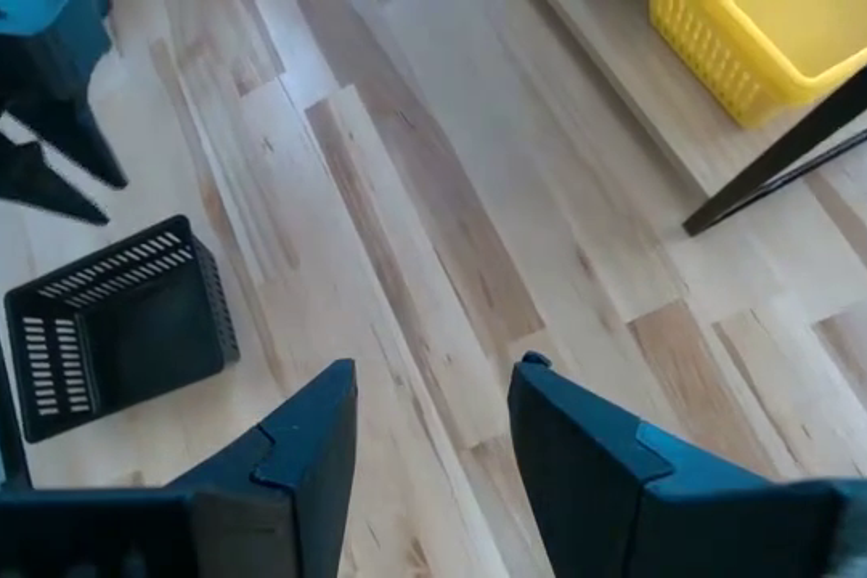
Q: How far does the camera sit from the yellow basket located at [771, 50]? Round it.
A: 24 cm.
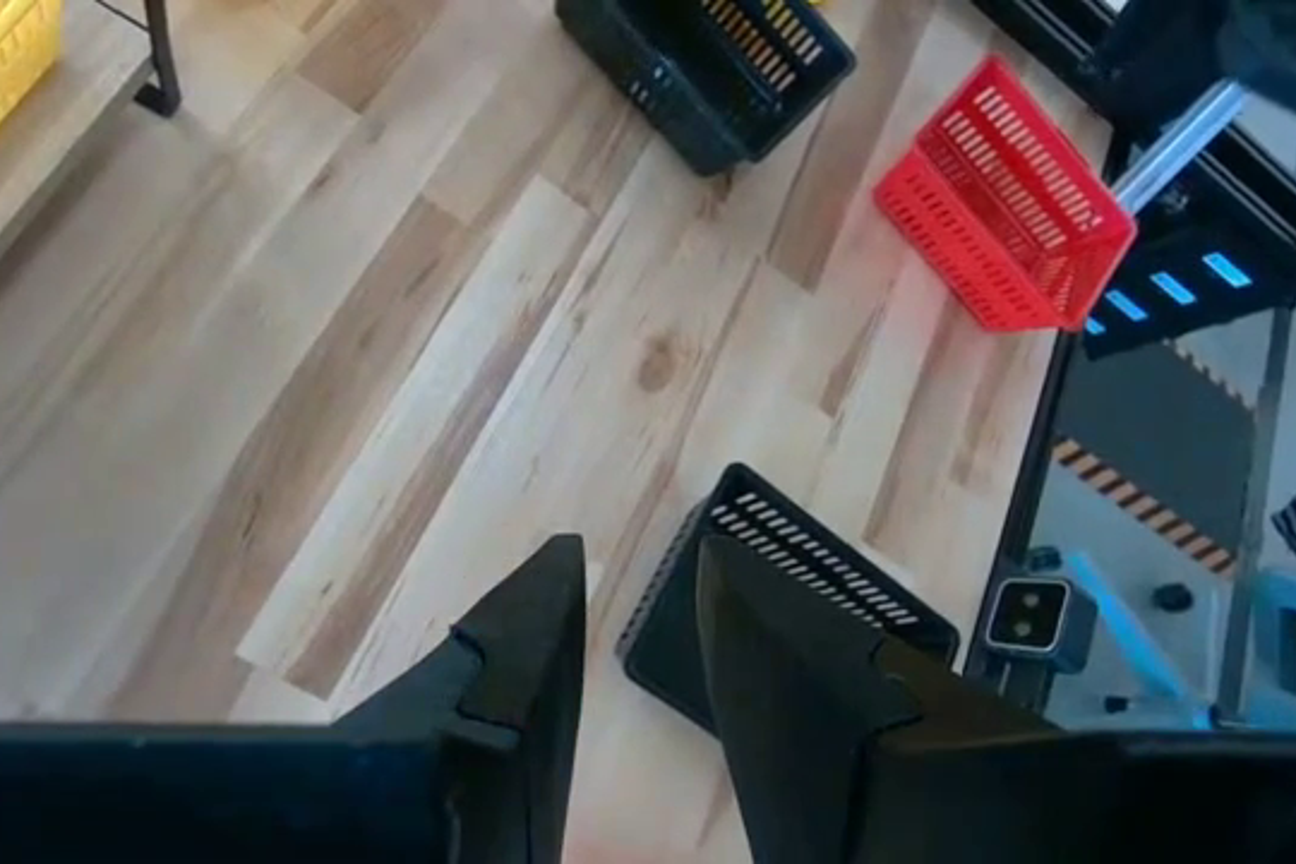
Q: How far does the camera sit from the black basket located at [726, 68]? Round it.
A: 47 cm.
